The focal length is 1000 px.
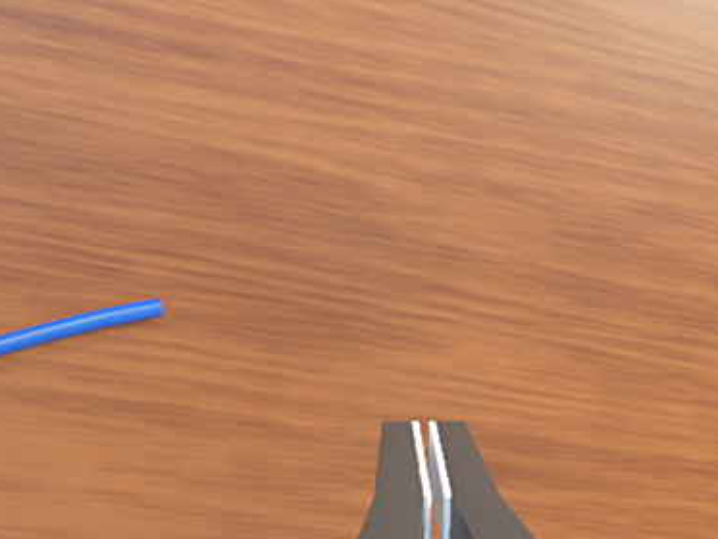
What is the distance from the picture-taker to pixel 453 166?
21.8 centimetres

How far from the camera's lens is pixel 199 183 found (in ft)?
0.661

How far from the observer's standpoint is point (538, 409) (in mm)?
231

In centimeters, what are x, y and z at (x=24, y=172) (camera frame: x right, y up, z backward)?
(-6.5, 1.9, -19.1)

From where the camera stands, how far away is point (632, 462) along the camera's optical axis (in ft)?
0.787

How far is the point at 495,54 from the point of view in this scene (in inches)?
8.59

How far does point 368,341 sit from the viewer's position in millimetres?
216

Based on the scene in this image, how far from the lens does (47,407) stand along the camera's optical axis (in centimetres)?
19.7

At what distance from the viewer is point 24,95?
19.0 centimetres

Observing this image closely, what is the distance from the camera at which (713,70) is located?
0.773 feet

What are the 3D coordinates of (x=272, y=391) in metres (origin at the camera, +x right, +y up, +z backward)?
(-0.018, -0.026, -0.211)
